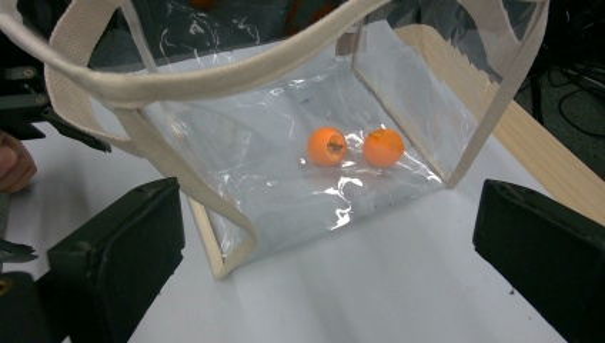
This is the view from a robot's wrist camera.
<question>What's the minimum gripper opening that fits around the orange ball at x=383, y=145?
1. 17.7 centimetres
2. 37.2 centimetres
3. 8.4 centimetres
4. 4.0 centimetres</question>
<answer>4</answer>
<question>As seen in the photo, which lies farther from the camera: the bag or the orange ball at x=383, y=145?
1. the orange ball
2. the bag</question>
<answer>2</answer>
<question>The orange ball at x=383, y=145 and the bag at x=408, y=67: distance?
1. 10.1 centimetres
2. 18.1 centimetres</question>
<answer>2</answer>
